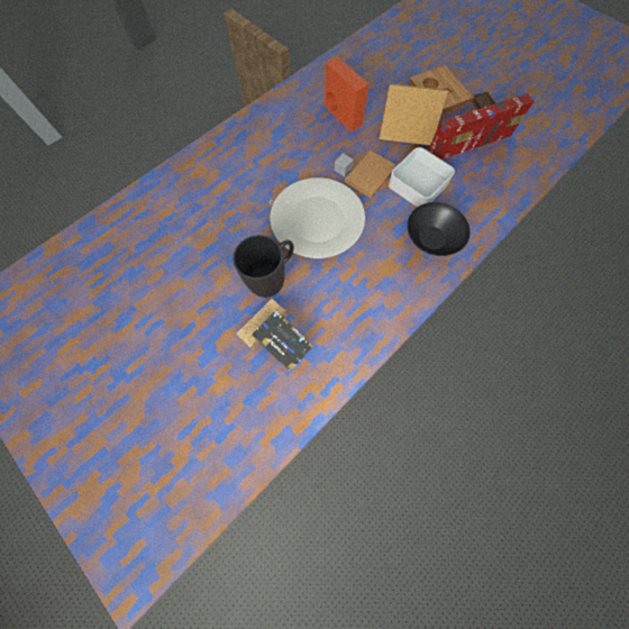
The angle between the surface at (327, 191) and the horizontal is 15 degrees.
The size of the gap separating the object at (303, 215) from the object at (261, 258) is 2.0cm.
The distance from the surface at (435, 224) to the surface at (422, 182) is 12.4cm.
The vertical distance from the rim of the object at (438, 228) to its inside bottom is 3.7cm.
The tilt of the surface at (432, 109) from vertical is 28 degrees.
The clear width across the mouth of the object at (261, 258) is 8.7cm.
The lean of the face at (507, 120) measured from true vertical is 0 degrees.
